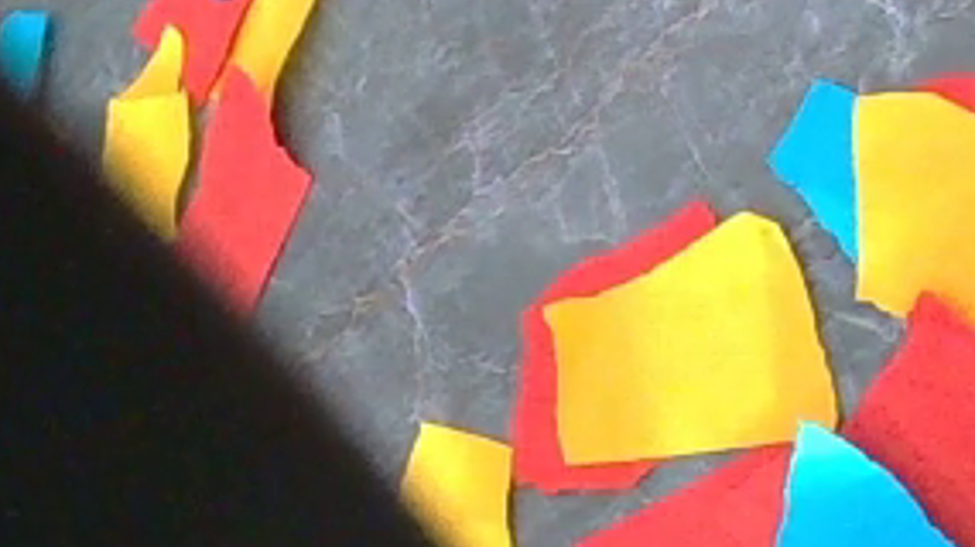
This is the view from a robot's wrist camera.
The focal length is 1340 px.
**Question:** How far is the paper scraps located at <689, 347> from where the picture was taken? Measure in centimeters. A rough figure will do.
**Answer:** 30

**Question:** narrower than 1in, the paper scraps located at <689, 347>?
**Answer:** No.

